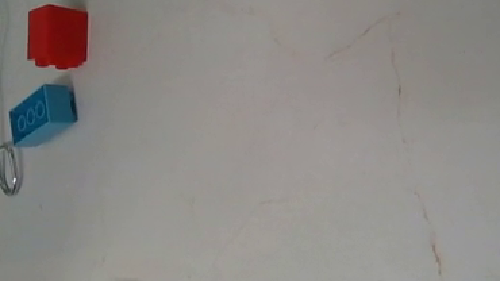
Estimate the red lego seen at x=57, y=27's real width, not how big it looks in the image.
Approximately 41 mm.

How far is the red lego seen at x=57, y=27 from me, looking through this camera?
Approximately 391 mm.

